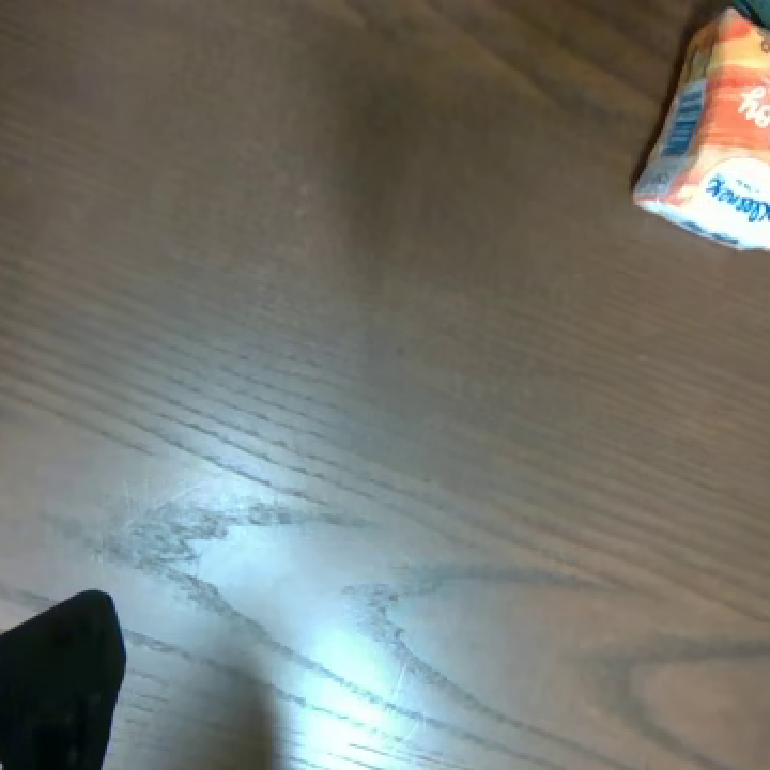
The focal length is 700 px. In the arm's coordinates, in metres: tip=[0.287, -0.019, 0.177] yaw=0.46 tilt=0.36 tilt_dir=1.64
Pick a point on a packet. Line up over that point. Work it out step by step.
Packet: at (721, 180)
Where the gripper would land: (377, 415)
Gap right in the picture ≈ 0.124 m
Gap up in the picture ≈ 0.090 m
Picture right, in the arm's axes = (cos(yaw), sin(yaw)) = (cos(0.46), sin(0.46)) = (0.896, 0.444)
Picture up, in the arm's axes = (-sin(yaw), cos(yaw)) = (-0.444, 0.896)
Move = gap right · picture right + gap up · picture up = 0.124 · (0.896, 0.444) + 0.090 · (-0.444, 0.896) = (0.071, 0.136) m
New position = tip + move = (0.287, -0.019) + (0.071, 0.136) = (0.358, 0.117) m
Distance to move = √(0.071² + 0.136²) = 0.153 m
Lined up already (within 0.02 m)? 0.153 ≥ 0.02, so no
